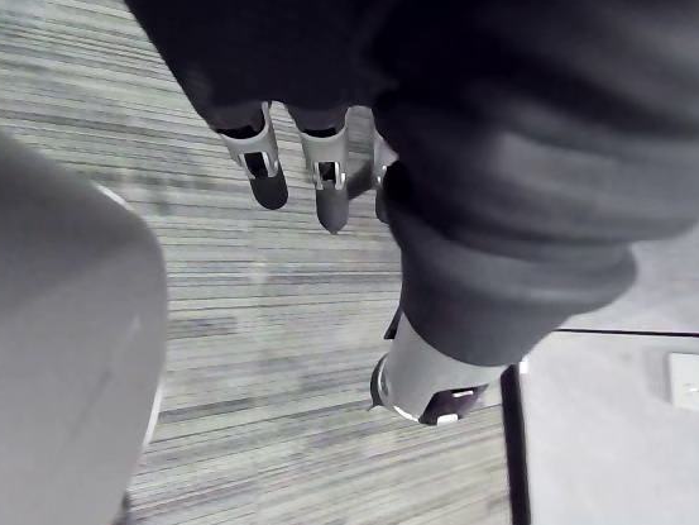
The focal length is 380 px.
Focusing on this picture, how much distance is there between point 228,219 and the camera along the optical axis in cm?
59.0

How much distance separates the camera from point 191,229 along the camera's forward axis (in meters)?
0.567

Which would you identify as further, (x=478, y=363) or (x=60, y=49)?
(x=60, y=49)

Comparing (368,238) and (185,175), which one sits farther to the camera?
(368,238)

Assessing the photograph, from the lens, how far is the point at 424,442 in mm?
715

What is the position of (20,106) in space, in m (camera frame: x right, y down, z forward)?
(-0.399, -0.189, 0.498)

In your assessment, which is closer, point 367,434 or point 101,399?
point 101,399

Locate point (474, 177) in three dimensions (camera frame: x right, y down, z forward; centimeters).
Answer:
(1.6, -1.1, 4.9)

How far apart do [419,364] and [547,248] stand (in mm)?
43

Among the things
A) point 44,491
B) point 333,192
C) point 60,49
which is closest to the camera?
point 44,491

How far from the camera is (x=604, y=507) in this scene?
62.3 centimetres

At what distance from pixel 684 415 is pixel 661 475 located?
107mm

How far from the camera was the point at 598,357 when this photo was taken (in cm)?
63.8

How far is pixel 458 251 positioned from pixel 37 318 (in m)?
0.069

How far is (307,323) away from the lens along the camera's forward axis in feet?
2.063

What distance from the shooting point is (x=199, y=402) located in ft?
1.813

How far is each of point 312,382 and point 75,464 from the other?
57.5cm

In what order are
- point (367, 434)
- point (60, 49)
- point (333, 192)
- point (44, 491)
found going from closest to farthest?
point (44, 491), point (333, 192), point (60, 49), point (367, 434)

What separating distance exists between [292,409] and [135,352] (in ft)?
1.884

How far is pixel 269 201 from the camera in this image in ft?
0.601

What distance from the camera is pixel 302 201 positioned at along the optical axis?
64.1 centimetres

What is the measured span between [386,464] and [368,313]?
27.8 cm

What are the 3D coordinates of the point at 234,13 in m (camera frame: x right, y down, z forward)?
(-0.016, -0.035, 0.056)
